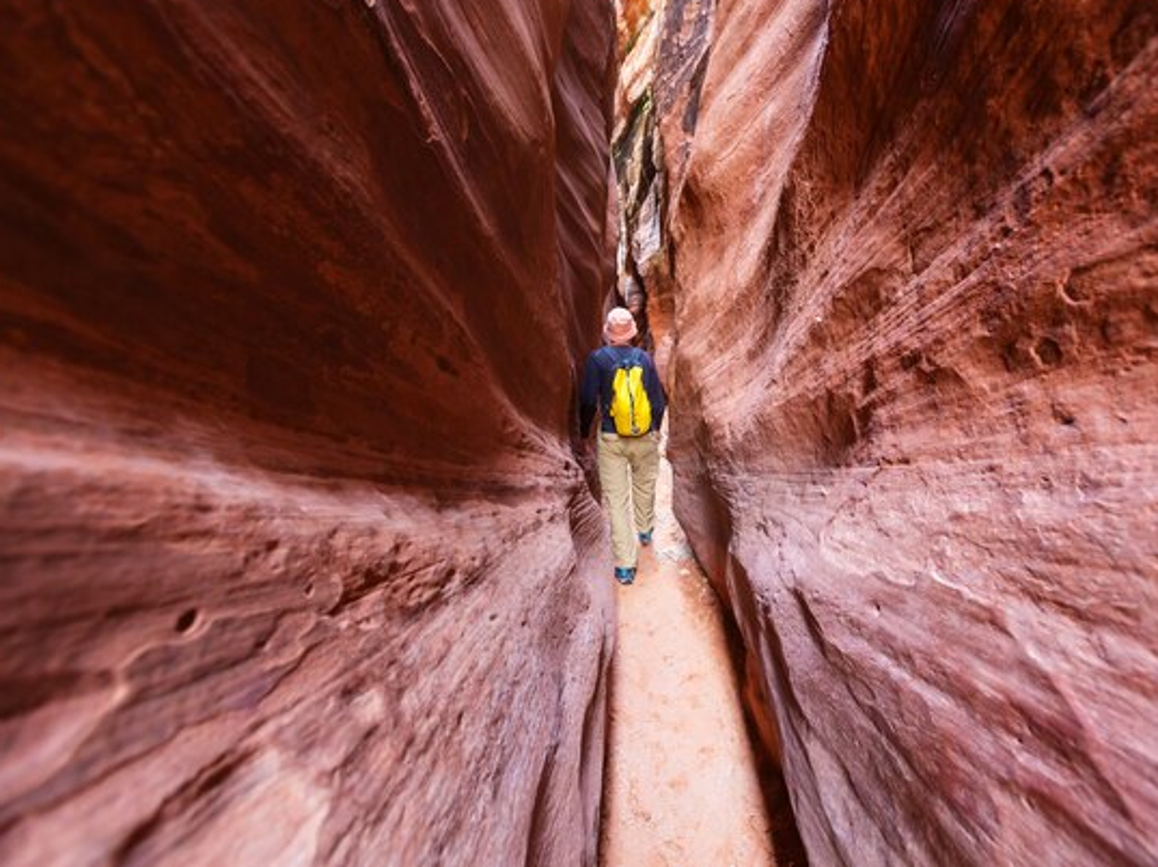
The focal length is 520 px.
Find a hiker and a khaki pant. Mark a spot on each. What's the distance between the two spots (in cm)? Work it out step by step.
Hiker: pixel (624, 434), depth ~ 336.8 cm
Khaki pant: pixel (628, 486), depth ~ 364.2 cm
Offset across the image ~ 37.0 cm
Depth offset = 364.2 - 336.8 = 27.4 cm
Straight-line distance = sqrt(offset across the image**2 + depth offset**2) = sqrt(37.0**2 + 27.4**2) = 46.0 cm
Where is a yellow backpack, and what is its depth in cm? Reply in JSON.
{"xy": [630, 397], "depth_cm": 326.0}
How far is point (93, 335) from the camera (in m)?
1.174
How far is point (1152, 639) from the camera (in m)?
1.189
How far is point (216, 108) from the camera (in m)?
1.289
